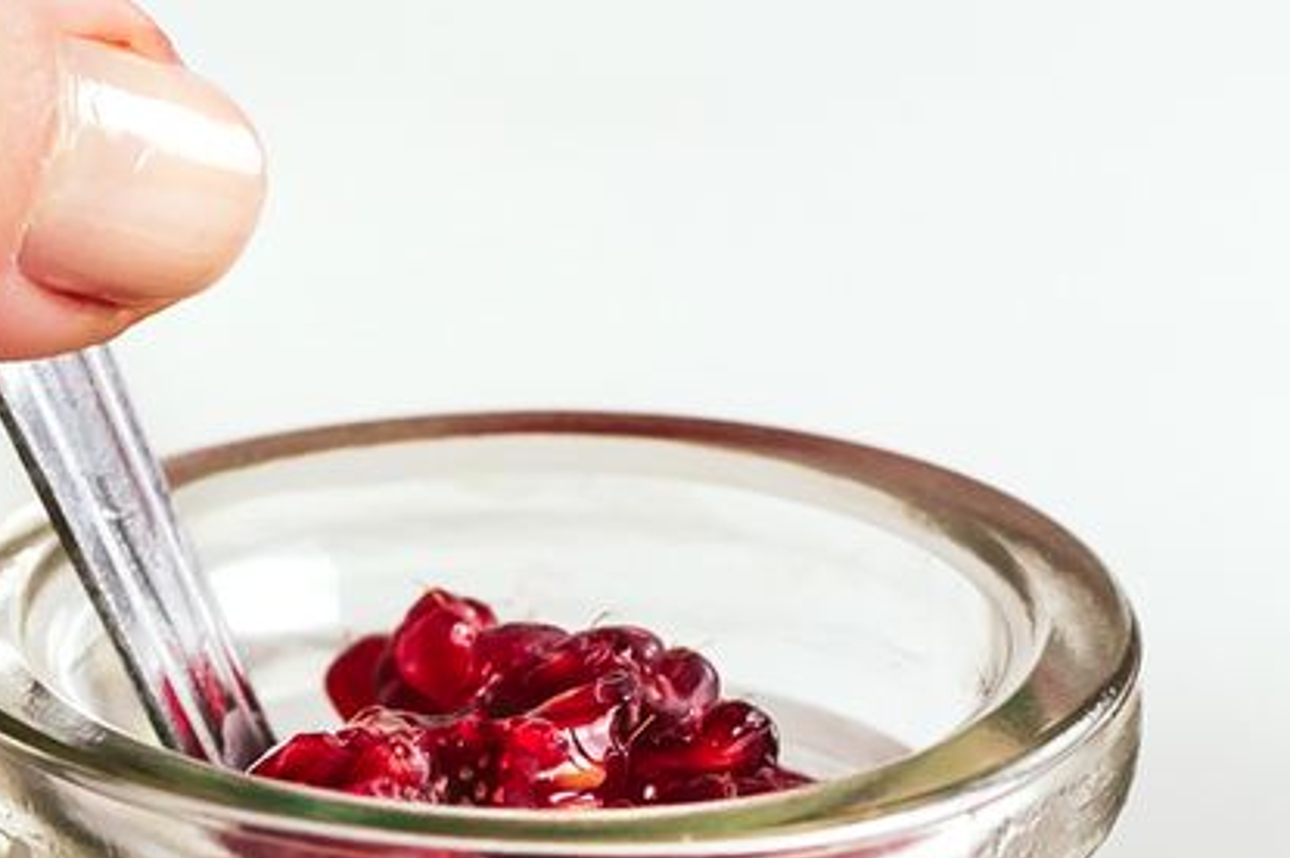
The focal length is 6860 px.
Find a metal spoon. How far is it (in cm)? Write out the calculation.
Position in the image: (132, 551)
Edges: (38, 362), (237, 766)
Span in pixels = √((237 − 38)² + (766 − 362)²) = 450 px
True span ≈ 2.2 cm
Distance from the camera = focal length × true span / span in pixels = 6860 × 2.2 / 450 = 33.5 cm
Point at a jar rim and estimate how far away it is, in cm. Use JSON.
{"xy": [797, 822], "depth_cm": 30.7}
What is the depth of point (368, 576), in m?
0.35
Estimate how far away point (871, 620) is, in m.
0.34
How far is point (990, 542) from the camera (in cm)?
33.8
